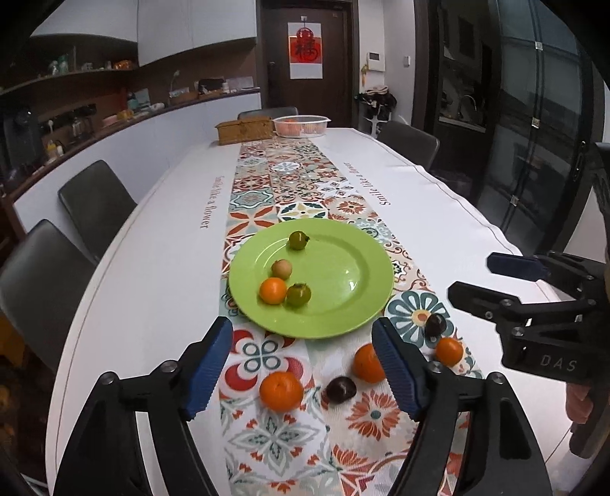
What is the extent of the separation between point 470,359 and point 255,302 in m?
0.272

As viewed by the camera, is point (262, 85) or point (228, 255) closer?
point (228, 255)

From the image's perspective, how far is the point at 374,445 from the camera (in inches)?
6.22

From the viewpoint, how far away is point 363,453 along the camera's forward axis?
15.3 cm

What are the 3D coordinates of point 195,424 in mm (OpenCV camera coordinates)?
(-107, 165, 173)

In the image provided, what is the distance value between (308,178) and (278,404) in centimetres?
52.3

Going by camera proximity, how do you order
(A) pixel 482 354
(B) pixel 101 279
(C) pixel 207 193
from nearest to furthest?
1. (A) pixel 482 354
2. (B) pixel 101 279
3. (C) pixel 207 193

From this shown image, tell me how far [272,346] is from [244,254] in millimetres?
143

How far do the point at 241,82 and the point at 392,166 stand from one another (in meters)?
1.778

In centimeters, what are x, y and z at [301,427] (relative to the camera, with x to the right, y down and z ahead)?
(-0.1, 15.6, 17.8)

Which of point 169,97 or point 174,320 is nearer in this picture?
point 174,320

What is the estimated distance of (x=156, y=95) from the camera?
146.4 centimetres

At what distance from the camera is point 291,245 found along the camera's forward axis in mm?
352

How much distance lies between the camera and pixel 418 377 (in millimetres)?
69

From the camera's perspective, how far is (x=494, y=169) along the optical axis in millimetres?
1001

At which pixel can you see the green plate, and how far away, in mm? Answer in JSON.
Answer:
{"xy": [343, 275], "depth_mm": 315}

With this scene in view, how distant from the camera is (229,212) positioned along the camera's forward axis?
46.4cm

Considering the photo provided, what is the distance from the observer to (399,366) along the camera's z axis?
0.079 meters
